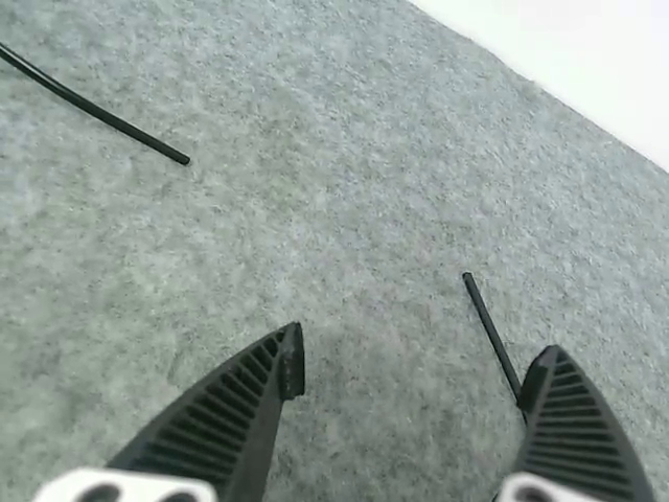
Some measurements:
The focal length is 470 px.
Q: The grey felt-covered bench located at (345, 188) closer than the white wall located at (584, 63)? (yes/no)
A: Yes.
